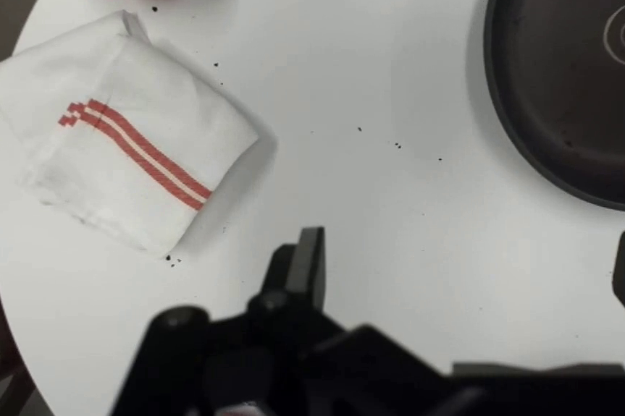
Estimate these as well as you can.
Find the distance between the white towel and the camera. (Unit: centimetres)
=> Close to 49.0 centimetres.
Estimate the white towel's real width, not how big it looks in the image. (Unit: centimetres)
=> Approximately 22.3 centimetres.
